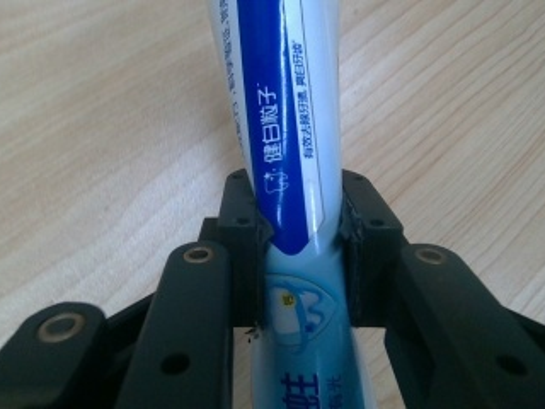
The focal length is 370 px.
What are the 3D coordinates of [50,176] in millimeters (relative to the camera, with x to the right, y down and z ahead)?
(-89, -11, 147)

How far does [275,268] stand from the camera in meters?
0.086

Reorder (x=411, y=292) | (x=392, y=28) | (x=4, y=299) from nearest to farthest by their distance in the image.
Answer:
(x=411, y=292)
(x=4, y=299)
(x=392, y=28)

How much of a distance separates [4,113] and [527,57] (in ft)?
0.812

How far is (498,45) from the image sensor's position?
189 mm

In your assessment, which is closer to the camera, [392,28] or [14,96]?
[14,96]

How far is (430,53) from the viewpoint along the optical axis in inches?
7.18

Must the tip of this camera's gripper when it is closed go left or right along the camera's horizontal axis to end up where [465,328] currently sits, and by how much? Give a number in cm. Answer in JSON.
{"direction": "right", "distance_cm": 2.6}

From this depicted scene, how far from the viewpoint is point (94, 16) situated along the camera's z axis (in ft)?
0.535

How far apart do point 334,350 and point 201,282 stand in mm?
35

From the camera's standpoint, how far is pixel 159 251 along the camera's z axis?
147mm

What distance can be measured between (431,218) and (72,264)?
150mm

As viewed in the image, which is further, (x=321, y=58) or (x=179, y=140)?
(x=179, y=140)

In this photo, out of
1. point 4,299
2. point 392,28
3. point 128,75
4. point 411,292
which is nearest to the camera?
point 411,292

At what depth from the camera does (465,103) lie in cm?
17.9

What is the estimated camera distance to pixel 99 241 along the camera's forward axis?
14.5cm

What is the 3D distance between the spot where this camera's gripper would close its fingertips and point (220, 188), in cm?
5.4

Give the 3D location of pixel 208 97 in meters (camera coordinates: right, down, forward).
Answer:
(-0.028, -0.047, 0.162)

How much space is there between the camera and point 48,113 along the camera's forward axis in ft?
0.498

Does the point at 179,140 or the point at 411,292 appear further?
the point at 179,140

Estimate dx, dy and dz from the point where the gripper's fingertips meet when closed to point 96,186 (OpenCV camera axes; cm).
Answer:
(-7.5, -0.3, 4.1)

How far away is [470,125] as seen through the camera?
0.177 m

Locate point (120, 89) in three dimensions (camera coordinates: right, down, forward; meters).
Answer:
(-0.065, -0.049, 0.158)

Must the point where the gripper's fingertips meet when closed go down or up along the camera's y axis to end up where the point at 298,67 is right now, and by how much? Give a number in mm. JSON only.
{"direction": "up", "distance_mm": 26}

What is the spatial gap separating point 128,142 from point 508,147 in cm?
17.5

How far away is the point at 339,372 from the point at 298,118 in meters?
0.057
